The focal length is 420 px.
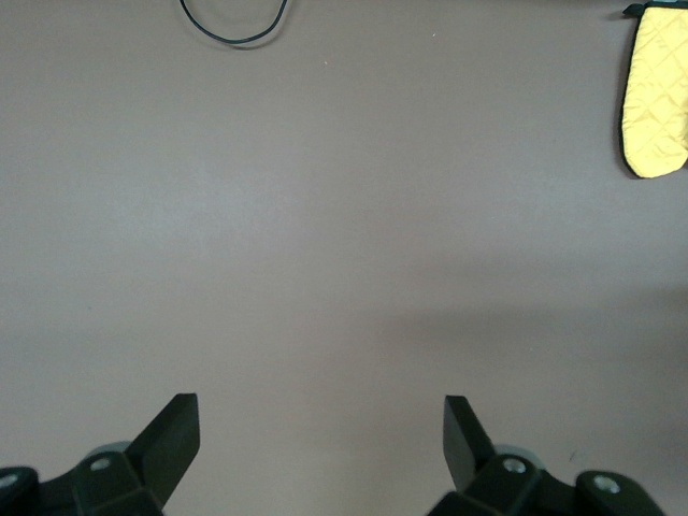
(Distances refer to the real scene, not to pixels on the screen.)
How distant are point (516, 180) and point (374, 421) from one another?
40.8 cm

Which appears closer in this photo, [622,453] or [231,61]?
[231,61]

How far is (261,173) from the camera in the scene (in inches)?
23.24

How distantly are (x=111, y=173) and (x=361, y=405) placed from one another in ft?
1.615

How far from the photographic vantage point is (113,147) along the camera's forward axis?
58.6 cm

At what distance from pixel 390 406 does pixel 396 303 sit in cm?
15.4

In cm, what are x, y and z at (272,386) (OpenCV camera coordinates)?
(-11.0, 18.2, 61.1)

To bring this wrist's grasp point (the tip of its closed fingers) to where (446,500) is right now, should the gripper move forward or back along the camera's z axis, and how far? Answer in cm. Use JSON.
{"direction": "back", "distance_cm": 7.9}

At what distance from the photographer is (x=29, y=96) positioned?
580 mm

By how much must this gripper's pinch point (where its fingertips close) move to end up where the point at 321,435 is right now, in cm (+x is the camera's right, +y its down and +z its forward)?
(-2.7, 19.5, 45.3)

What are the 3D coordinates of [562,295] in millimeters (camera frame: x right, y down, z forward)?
(315, 47, 606)

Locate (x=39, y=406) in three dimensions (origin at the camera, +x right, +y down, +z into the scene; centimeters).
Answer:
(-45.5, 21.3, 61.0)

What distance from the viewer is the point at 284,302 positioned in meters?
0.602

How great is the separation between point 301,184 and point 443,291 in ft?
0.837

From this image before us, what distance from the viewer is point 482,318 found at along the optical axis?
606 millimetres

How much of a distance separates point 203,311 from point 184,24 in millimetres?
405

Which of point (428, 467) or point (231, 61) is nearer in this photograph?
point (231, 61)

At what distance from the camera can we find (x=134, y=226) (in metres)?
0.594

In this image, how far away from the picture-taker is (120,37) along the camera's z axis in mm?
576

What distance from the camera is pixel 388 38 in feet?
1.904

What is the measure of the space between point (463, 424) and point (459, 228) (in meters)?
0.496

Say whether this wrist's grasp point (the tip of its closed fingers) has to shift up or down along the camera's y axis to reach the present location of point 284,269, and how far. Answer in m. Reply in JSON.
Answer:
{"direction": "up", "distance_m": 0.053}

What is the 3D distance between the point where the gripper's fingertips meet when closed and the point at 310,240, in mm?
444

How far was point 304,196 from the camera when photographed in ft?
1.944
